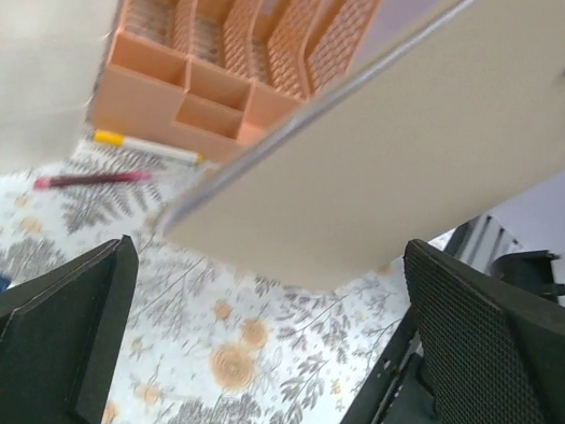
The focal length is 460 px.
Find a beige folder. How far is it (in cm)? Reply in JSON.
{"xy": [461, 118], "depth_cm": 28.2}
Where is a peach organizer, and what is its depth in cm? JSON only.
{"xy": [251, 2], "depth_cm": 66.4}
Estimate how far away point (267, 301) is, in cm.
47.9
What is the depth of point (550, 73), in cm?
27.4
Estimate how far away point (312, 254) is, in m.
0.371
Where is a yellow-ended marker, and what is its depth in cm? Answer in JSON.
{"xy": [109, 138], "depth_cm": 50.2}
